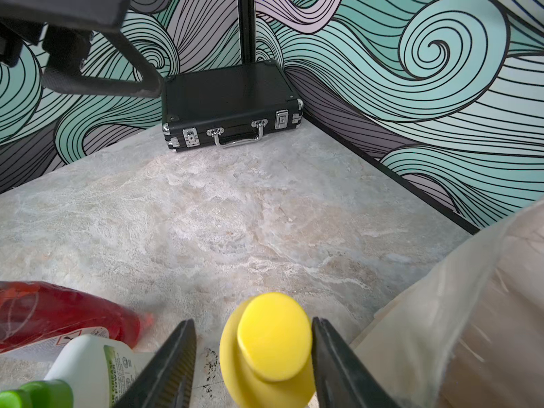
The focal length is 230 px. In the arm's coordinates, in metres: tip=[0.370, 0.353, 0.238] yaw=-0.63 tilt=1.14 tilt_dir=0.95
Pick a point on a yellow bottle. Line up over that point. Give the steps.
Yellow bottle: at (266, 340)
Where the gripper would land: (250, 332)
Error right in the picture ≈ 0.006 m
Error up in the picture ≈ -0.006 m
Picture right, in the arm's axes = (cos(yaw), sin(yaw)) = (cos(-0.63), sin(-0.63)) = (0.808, -0.589)
Picture up, in the arm's axes = (-sin(yaw), cos(yaw)) = (0.589, 0.808)
Move = error right × picture right + error up × picture up = 0.006 × (0.808, -0.589) + (-0.006) × (0.589, 0.808) = (0.001, -0.008) m
New position = tip + move = (0.370, 0.353) + (0.001, -0.008) = (0.371, 0.345) m
Distance to move = √(0.001² + (-0.008)²) = 0.008 m
Lined up before the move (within 0.02 m)? 0.008 < 0.02, so yes
